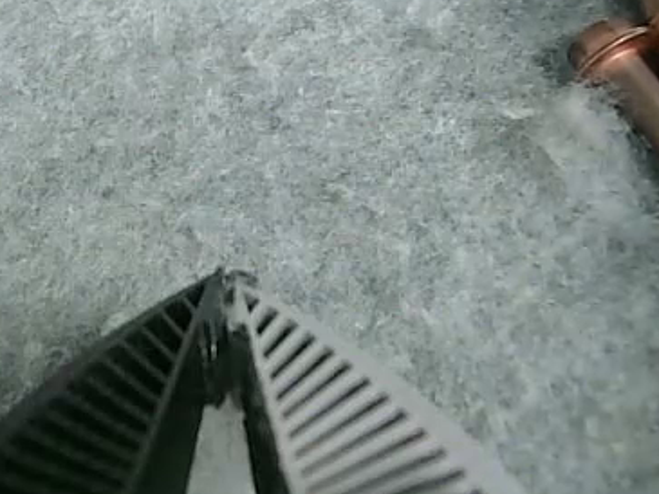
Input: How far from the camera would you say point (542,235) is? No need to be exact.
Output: 19 centimetres
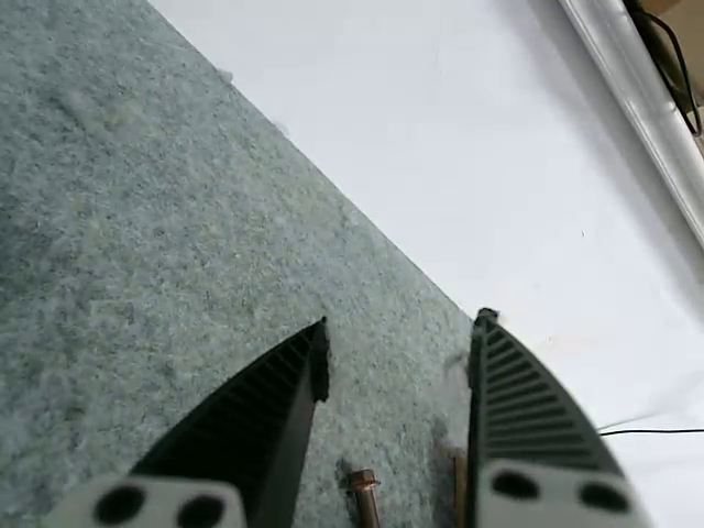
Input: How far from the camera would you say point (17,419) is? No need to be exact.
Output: 17 centimetres
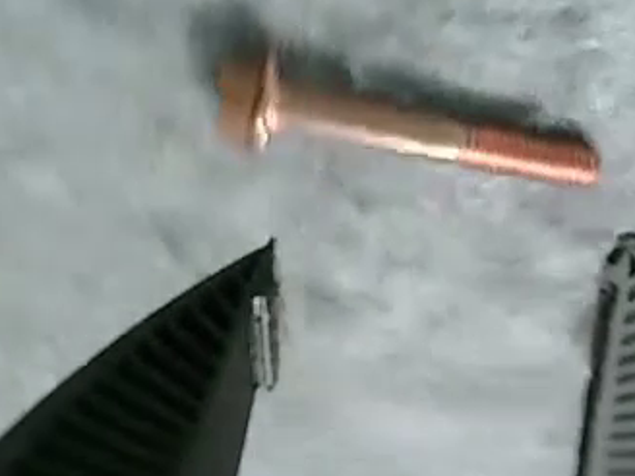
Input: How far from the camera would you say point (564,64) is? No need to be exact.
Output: 16 centimetres
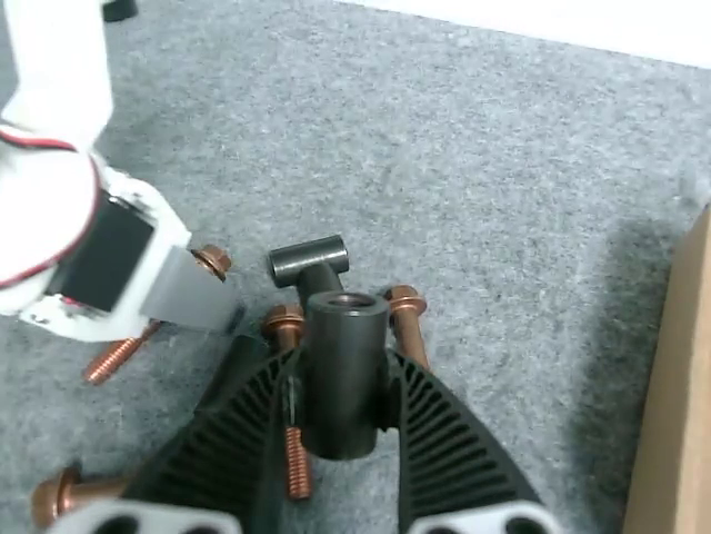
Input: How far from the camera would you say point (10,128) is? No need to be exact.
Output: 13 centimetres
